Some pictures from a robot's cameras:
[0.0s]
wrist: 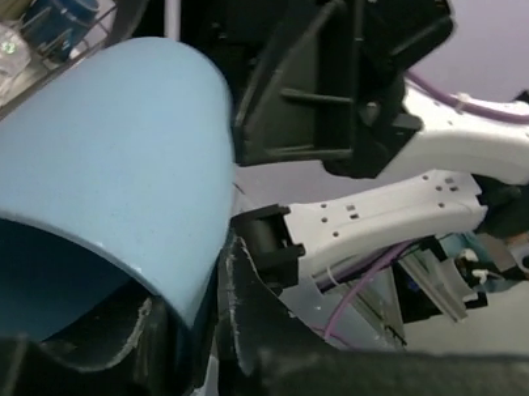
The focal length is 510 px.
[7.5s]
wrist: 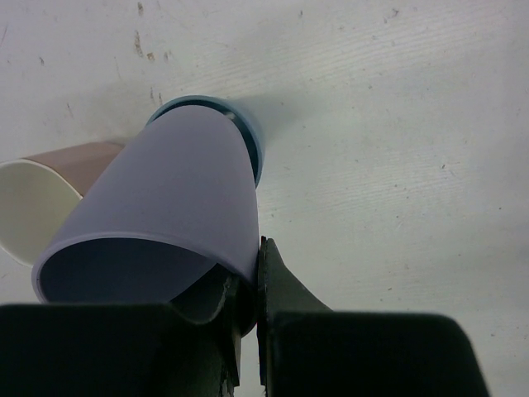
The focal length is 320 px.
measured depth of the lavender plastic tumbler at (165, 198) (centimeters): 10.9
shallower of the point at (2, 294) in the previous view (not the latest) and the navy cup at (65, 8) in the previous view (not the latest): point at (2, 294) in the previous view (not the latest)
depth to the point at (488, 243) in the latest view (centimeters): 30.8
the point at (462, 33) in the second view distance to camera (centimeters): 25.2
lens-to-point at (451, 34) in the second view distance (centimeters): 25.3
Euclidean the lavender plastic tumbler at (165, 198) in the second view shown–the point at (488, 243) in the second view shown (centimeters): 32.0
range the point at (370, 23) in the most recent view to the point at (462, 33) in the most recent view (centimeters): 7.2
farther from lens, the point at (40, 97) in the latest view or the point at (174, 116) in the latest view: point at (40, 97) in the latest view
